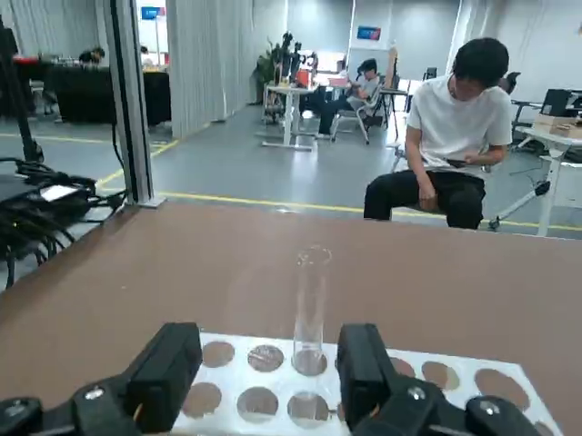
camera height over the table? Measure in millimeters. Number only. 276
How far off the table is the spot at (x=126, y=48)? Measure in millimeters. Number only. 275
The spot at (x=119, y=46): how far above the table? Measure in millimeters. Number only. 277
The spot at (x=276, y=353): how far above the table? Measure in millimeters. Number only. 100
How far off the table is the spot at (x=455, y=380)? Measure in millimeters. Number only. 100
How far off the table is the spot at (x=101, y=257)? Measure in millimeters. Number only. 0
